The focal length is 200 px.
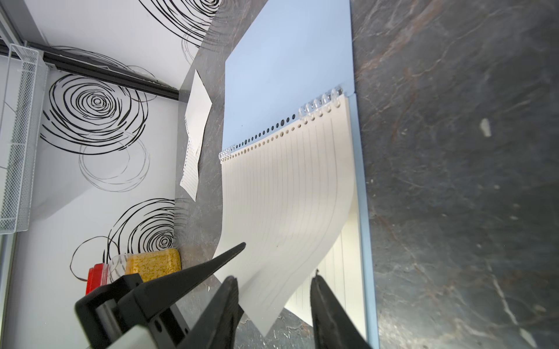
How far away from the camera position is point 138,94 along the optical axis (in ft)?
2.423

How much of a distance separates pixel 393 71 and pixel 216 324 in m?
0.168

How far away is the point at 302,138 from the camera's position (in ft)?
0.657

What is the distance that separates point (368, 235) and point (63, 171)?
842 millimetres

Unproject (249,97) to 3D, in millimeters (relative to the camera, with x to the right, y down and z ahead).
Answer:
(-37, -108, 300)

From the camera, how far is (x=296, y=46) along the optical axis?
0.712ft

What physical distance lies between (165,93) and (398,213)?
890 millimetres

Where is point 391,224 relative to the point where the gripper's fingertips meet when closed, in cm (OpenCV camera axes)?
(7.8, -1.9, 3.6)

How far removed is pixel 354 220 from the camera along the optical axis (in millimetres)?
151

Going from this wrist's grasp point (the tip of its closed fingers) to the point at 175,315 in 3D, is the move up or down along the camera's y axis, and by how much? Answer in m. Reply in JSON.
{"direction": "down", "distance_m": 0.060}

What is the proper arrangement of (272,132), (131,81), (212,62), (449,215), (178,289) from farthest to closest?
1. (131,81)
2. (212,62)
3. (272,132)
4. (178,289)
5. (449,215)

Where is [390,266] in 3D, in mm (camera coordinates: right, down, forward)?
(78, 58, 130)

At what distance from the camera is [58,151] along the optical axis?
1.948ft

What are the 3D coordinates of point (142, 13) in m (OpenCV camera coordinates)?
(-0.341, -0.389, 0.509)

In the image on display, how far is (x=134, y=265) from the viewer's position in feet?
1.705

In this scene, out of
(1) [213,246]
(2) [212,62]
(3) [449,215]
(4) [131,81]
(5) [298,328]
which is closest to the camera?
(3) [449,215]

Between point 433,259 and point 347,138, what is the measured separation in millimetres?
91

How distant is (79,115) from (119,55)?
223 millimetres

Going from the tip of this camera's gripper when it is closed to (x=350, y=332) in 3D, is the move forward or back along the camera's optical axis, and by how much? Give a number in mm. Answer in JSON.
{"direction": "back", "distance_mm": 34}

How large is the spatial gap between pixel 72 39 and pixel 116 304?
32.20 inches

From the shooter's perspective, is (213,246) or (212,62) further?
(212,62)

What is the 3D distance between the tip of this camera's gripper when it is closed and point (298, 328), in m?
0.134

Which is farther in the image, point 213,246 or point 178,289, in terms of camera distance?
point 213,246

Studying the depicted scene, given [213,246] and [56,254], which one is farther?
[56,254]

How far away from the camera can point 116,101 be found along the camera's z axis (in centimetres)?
69.6

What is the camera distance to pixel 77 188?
1.995 ft

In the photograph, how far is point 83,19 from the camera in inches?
20.59
